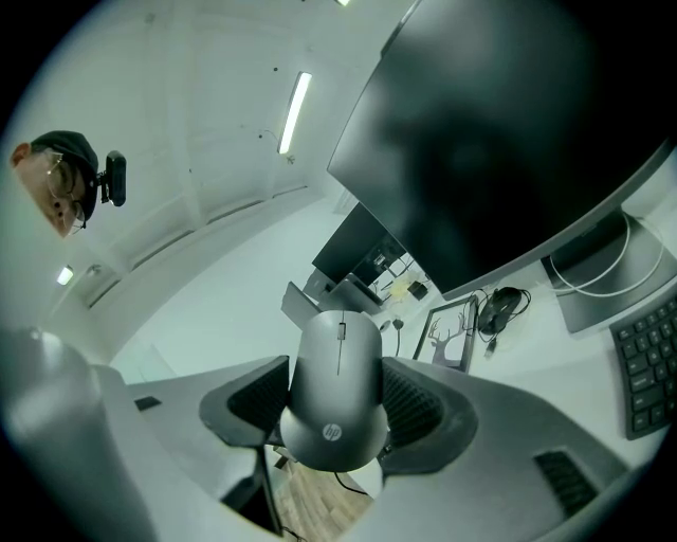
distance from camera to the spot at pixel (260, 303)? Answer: about 198.3 centimetres
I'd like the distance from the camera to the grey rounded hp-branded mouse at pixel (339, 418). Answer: about 6.7 centimetres
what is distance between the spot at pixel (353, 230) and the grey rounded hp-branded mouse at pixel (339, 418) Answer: about 85.6 centimetres
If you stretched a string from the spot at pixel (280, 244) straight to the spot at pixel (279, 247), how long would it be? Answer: about 7.5 centimetres
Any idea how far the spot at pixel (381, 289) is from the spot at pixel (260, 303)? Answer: about 163.6 centimetres
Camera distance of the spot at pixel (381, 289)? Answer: about 103.8 centimetres
